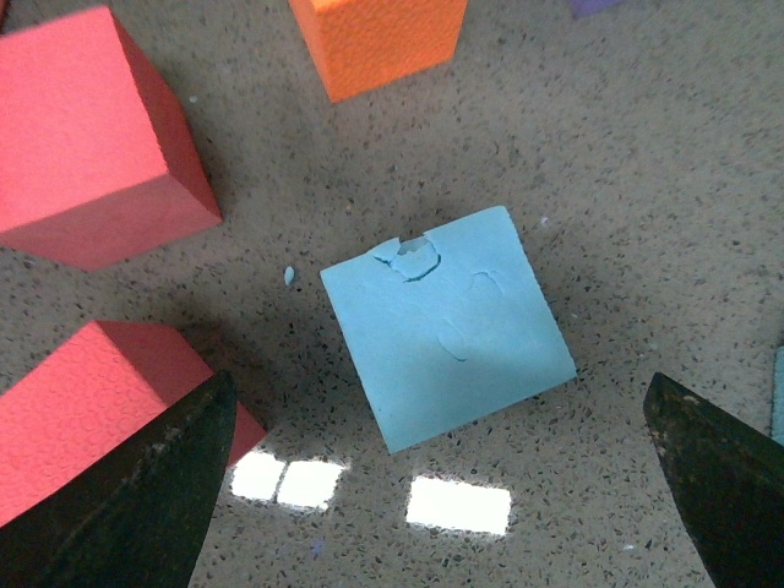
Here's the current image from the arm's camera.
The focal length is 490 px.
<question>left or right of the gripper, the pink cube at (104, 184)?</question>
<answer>left</answer>
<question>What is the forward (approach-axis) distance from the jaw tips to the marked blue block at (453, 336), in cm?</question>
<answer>4.2 cm from the fingertips.</answer>
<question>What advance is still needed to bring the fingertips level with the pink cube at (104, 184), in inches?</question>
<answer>2.5 in forward.</answer>
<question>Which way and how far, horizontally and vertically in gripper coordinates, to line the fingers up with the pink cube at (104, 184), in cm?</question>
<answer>Shift 9.2 cm left and 2.8 cm up.</answer>
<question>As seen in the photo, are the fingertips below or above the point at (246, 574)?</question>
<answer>The fingertips appear above the point at (246, 574) in the photo.</answer>
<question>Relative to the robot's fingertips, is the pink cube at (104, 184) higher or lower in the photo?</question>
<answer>The pink cube at (104, 184) is higher in the photo.</answer>
